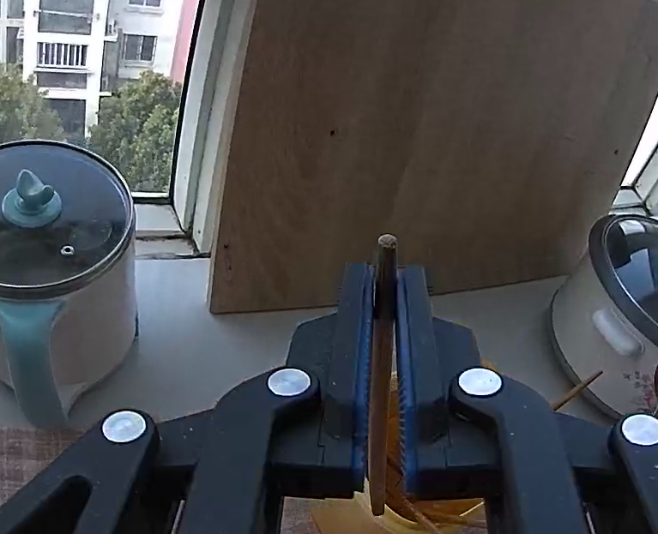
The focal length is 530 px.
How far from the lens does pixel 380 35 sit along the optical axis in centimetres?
40.4

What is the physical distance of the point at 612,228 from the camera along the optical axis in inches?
22.78

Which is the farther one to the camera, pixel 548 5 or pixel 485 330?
pixel 485 330

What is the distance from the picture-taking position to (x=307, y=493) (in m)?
0.076

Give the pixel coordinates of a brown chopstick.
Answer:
[381, 375]

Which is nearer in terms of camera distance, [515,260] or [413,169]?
[413,169]

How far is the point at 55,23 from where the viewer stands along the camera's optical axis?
404mm

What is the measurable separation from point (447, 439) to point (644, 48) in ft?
2.119

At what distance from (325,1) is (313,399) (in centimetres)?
36.5

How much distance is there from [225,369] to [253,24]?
0.311 m

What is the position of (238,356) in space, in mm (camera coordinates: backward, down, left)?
(-509, 89, 89)

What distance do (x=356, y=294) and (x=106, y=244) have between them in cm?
30.2

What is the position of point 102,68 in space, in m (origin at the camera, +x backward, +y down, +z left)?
(-0.456, -0.181, 0.226)

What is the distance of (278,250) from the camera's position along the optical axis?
513 mm

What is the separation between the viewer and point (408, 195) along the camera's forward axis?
1.728ft

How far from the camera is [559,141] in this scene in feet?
1.843

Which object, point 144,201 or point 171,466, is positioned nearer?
point 171,466

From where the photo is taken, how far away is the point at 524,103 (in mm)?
506
